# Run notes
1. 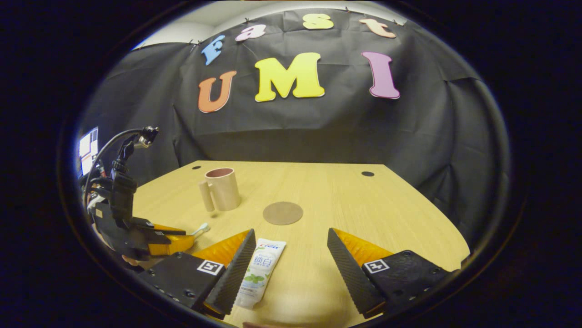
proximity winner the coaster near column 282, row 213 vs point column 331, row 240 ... point column 331, row 240
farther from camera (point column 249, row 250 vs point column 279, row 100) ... point column 279, row 100
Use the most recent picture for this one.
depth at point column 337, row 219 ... 29.3 cm
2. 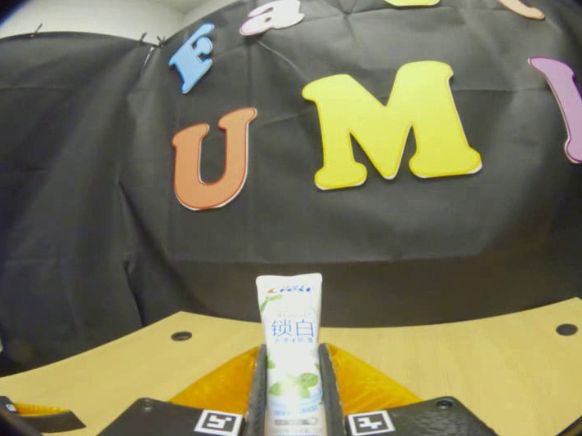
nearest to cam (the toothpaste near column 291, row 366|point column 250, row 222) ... the toothpaste near column 291, row 366
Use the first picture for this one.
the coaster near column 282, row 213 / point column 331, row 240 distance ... 21.3 cm
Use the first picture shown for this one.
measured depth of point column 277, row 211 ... 34.0 cm
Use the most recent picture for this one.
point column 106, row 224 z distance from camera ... 77.1 cm
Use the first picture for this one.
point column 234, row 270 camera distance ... 7.2 cm
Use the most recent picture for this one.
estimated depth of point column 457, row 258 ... 43.0 cm
